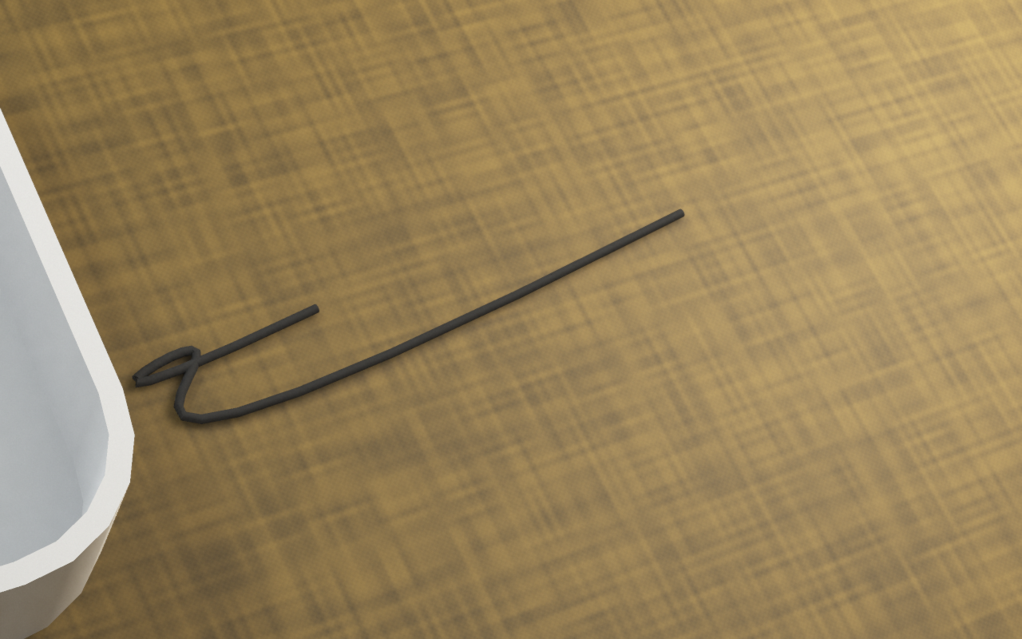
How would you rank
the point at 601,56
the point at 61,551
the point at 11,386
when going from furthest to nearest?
1. the point at 601,56
2. the point at 11,386
3. the point at 61,551

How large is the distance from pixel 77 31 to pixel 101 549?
0.659 feet

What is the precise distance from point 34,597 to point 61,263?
10.7 centimetres

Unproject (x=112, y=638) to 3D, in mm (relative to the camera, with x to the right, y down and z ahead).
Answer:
(-124, 99, 795)

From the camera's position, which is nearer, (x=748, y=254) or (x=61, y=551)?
(x=61, y=551)

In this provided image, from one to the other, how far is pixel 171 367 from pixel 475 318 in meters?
0.111

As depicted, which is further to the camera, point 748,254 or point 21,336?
point 748,254

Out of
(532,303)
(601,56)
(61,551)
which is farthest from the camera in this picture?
(601,56)

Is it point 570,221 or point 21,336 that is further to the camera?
point 570,221

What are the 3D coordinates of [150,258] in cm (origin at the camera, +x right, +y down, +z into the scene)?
(-12.2, -2.1, 86.6)

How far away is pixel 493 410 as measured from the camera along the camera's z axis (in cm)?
87.7

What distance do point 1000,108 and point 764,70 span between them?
10.1 centimetres

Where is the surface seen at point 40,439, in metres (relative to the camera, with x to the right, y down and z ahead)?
(-0.150, 0.038, 0.817)

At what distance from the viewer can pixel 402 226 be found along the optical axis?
35.55 inches

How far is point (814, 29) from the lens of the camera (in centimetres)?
100.7

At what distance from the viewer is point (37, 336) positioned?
0.817 meters

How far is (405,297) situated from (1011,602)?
239 mm

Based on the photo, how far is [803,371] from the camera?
0.925 meters

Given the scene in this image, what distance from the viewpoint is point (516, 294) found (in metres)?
0.900

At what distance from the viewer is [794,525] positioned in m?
0.892

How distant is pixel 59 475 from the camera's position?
2.668 ft

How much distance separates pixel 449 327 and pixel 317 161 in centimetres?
7.8

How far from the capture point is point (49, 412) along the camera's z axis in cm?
82.3
